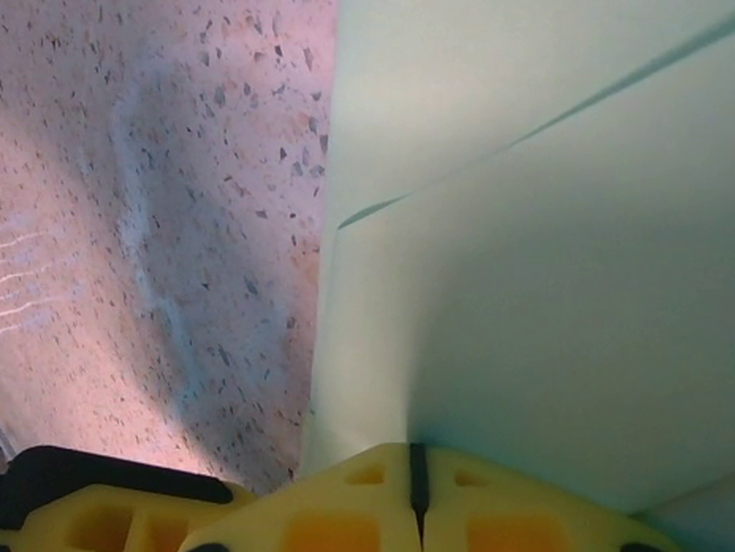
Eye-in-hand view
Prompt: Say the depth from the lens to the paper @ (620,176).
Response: roughly 2.4 inches

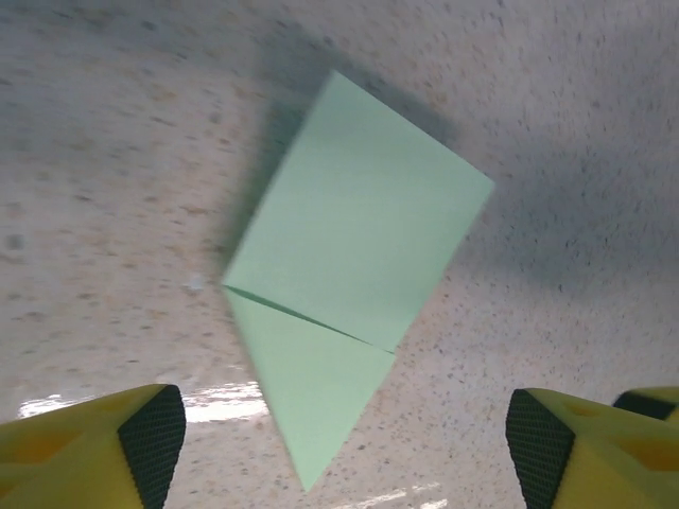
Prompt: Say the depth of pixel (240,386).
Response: roughly 7.7 inches

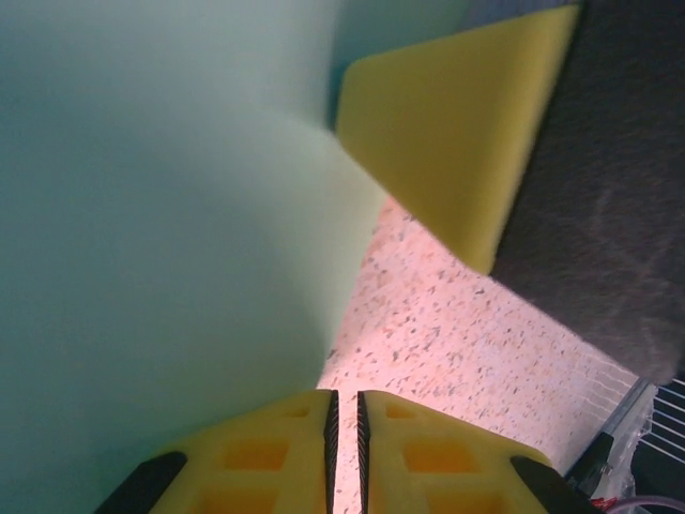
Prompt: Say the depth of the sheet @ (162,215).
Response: roughly 2.5 inches

